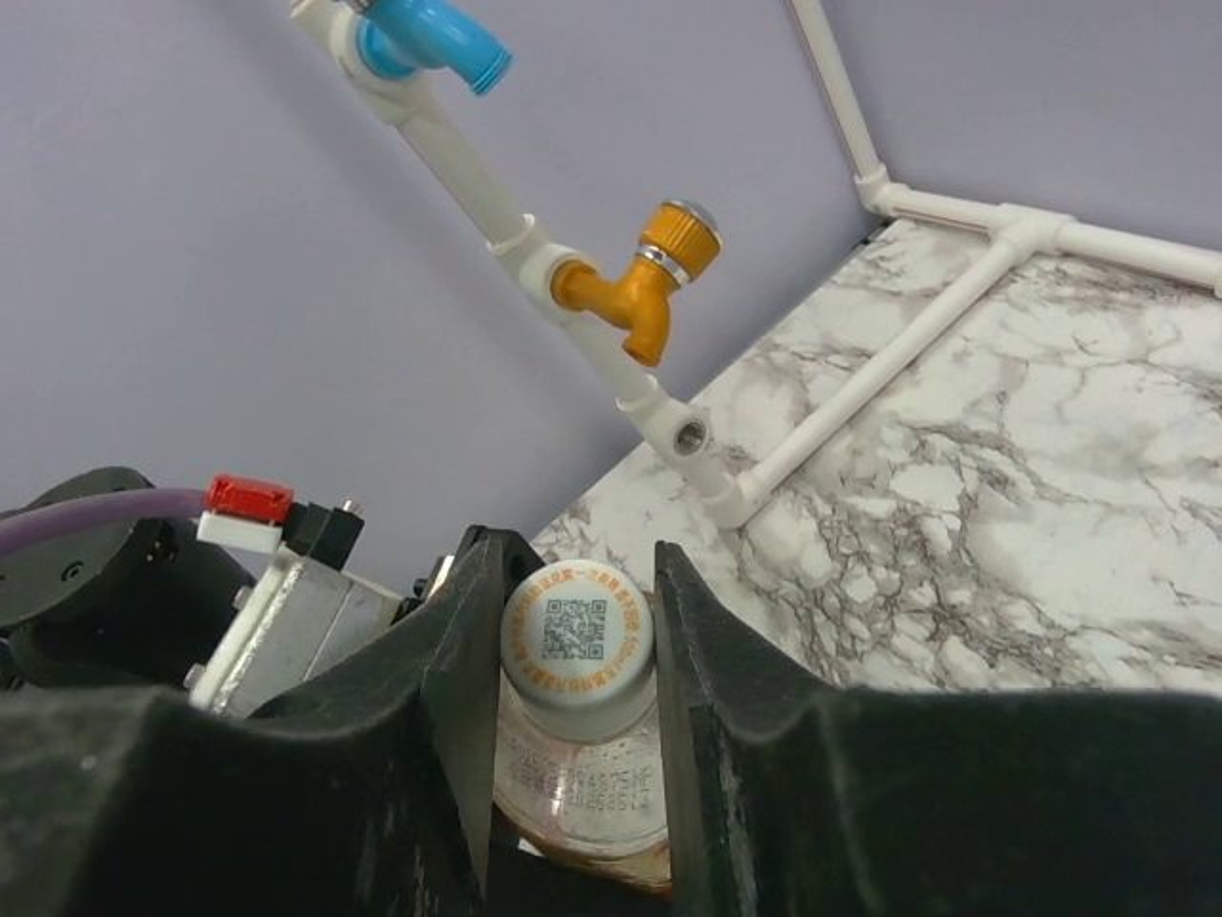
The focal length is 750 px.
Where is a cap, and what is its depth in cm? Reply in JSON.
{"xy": [579, 619], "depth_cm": 13.3}
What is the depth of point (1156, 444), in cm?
50.1
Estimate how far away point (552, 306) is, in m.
0.431
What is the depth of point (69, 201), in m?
0.505
